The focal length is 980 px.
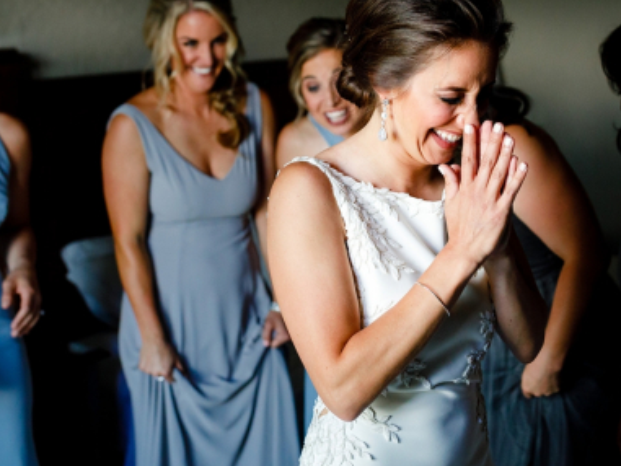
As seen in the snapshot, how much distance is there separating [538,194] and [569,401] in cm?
54

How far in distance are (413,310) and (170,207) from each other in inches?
56.2

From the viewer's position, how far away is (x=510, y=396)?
2.33m

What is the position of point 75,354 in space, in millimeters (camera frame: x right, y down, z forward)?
(-706, 366, 2968)

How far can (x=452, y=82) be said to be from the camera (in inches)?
53.8

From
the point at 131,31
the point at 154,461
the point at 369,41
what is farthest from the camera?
the point at 131,31

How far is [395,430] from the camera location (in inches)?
56.6

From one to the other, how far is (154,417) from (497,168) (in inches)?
63.3

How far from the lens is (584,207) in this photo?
83.9 inches

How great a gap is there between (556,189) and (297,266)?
95 centimetres

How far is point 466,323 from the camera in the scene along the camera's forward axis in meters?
1.48

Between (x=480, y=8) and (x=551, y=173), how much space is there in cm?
80

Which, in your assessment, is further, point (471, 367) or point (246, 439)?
point (246, 439)

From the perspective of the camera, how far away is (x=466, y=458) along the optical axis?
1.49 meters

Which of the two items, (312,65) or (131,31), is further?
(131,31)

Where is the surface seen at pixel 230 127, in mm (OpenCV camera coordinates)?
(-219, -289, 2697)

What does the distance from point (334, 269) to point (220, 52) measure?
148 centimetres

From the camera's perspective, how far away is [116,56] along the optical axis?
3.84 metres

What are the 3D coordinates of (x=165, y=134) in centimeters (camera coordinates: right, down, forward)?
(-39, -26, 262)

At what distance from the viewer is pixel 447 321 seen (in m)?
1.47

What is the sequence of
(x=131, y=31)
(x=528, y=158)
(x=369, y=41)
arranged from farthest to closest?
(x=131, y=31) > (x=528, y=158) > (x=369, y=41)

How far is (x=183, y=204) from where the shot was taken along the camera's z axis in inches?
102

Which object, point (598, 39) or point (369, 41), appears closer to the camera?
point (369, 41)
